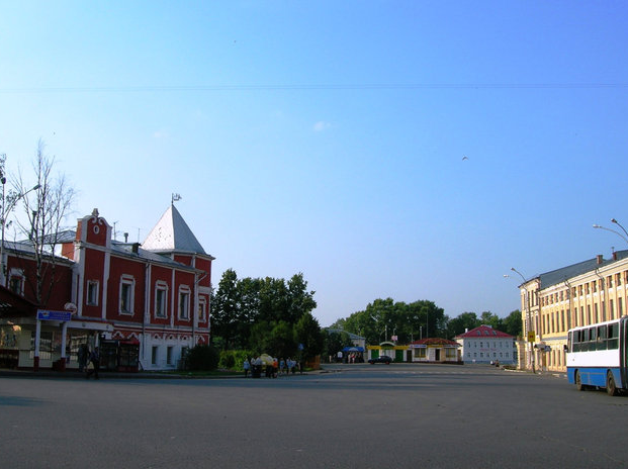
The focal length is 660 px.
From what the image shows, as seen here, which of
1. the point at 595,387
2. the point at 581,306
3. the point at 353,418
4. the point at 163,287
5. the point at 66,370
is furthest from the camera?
the point at 581,306

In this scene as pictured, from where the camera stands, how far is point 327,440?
39.0 ft

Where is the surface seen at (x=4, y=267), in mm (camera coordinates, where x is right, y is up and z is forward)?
(-17953, -1908, 38365)

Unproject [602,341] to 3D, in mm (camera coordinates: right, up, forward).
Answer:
(12222, -4527, 28363)

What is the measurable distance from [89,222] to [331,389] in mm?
23530

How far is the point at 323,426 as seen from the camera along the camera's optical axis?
14214 millimetres

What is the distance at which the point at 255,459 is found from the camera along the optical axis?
9.61 meters

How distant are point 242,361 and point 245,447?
5157 cm

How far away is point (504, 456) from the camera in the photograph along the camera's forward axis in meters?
10.4

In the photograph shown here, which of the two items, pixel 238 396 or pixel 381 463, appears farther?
pixel 238 396

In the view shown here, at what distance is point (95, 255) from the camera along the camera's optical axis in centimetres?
4546

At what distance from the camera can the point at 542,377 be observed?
5492 centimetres

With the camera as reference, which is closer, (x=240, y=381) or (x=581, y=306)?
(x=240, y=381)

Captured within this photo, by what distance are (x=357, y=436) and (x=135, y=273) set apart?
3956 centimetres

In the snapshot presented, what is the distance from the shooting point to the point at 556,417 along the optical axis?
17248 millimetres

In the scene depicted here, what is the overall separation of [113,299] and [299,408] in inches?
1248

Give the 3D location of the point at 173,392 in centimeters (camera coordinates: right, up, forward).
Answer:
(-519, -584, 2451)

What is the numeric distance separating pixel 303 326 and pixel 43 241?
31.8 meters

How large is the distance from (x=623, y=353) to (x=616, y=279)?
3814 centimetres

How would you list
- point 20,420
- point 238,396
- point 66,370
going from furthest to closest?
point 66,370 → point 238,396 → point 20,420

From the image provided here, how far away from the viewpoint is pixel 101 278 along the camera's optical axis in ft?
150

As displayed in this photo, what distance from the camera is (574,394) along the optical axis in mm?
28406

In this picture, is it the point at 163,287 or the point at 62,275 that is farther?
the point at 163,287
